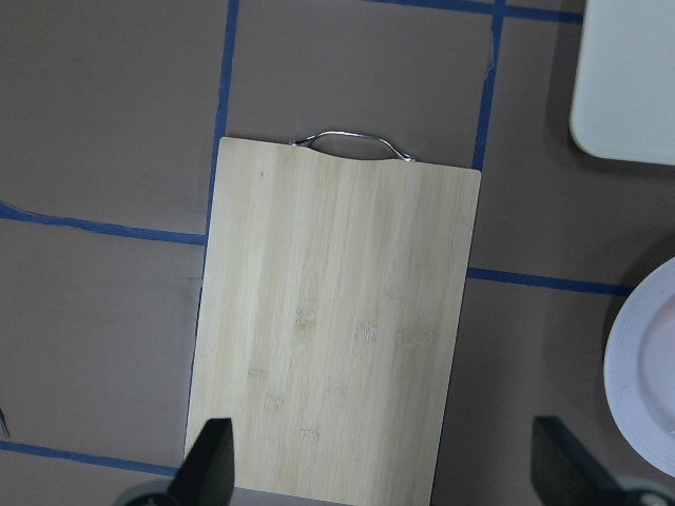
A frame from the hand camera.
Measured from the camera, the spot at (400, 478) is 47.0 centimeters away.
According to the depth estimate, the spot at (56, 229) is 47.7 centimeters from the camera.
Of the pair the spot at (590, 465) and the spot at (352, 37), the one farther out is the spot at (352, 37).
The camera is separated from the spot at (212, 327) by 46.7 centimeters.
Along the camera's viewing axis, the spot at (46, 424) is 49.5 centimeters out.
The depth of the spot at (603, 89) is 43.4 centimeters.
